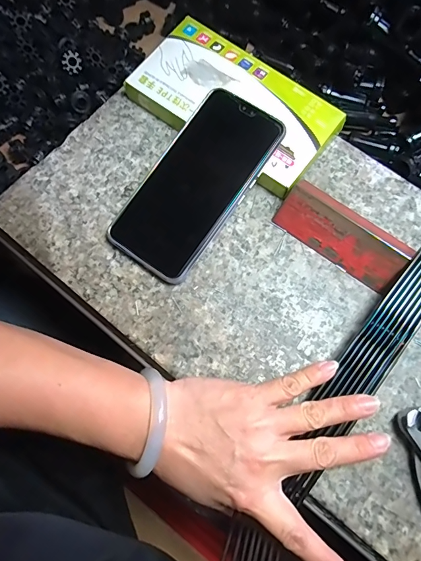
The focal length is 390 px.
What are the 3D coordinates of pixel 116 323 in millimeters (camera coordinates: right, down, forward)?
(-73, 33, 302)

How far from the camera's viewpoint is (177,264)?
0.995ft

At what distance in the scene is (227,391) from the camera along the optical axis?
0.265m

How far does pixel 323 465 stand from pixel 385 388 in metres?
0.082

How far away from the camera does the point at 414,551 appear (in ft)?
0.849

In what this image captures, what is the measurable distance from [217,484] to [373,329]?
15.4 cm

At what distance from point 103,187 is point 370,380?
26.3 centimetres

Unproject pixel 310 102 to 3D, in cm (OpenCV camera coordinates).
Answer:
(8.7, -15.4, 33.8)

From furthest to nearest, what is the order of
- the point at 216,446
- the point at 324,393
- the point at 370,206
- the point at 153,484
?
the point at 153,484 → the point at 370,206 → the point at 324,393 → the point at 216,446

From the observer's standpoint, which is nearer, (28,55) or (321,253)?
(321,253)

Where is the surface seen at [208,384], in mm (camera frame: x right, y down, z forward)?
(-2, 72, 272)

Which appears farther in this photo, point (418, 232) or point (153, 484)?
point (153, 484)

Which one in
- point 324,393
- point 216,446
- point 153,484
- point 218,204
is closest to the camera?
point 216,446

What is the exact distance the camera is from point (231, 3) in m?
0.385

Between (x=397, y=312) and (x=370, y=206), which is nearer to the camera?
(x=397, y=312)

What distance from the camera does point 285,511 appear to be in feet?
0.797

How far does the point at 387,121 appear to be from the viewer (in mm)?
380

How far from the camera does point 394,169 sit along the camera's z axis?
35.2 centimetres

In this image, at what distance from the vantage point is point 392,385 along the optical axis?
0.292 m

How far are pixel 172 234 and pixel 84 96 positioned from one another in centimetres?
17.3

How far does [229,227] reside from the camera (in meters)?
0.328

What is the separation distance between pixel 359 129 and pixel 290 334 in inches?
8.46

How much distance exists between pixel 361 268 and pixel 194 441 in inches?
7.22
